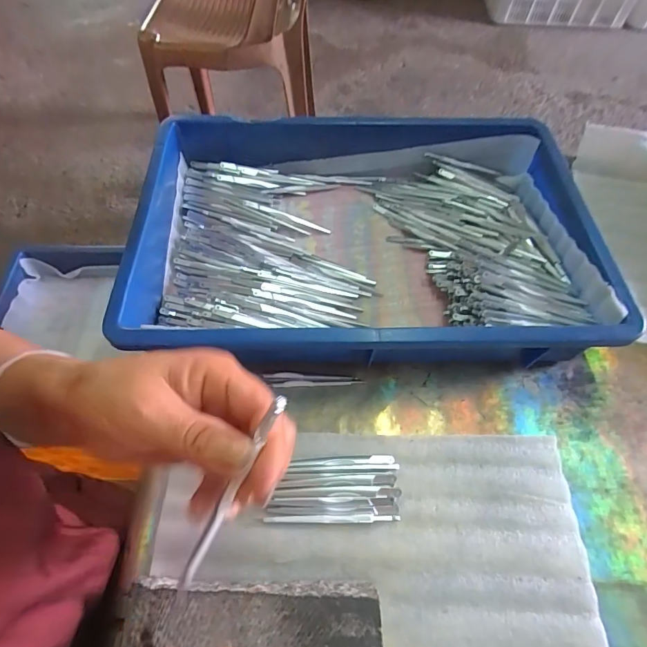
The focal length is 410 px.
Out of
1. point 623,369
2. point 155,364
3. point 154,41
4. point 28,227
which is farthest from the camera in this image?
point 28,227

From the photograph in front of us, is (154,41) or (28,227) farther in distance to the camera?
(28,227)

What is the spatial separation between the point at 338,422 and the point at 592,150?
47.7cm

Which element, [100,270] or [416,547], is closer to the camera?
[416,547]

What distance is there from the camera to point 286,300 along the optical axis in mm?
395

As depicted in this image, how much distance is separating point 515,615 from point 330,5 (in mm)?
2279

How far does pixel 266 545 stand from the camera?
0.304 metres

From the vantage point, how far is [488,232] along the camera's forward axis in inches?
17.15

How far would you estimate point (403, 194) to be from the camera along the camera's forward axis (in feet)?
1.587

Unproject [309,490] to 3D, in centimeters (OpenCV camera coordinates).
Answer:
(-1.1, 13.2, 31.9)

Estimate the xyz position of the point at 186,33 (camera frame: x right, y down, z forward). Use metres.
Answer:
(-0.328, -0.691, 0.975)

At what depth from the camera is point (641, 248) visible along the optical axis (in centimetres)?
47.5

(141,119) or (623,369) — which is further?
(141,119)

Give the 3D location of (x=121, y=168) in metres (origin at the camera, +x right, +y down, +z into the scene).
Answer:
(-0.672, -0.516, 1.348)

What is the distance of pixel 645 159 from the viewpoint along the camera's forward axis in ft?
1.714

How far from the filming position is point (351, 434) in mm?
350

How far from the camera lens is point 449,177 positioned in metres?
0.487

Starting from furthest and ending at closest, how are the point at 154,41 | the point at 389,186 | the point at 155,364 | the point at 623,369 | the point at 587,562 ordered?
the point at 154,41 → the point at 389,186 → the point at 623,369 → the point at 587,562 → the point at 155,364

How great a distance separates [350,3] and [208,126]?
1.935 meters

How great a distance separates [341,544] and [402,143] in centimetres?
41.8

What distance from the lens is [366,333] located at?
1.037 ft

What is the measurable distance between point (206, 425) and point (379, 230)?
1.124 feet

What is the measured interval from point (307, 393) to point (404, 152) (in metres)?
0.307
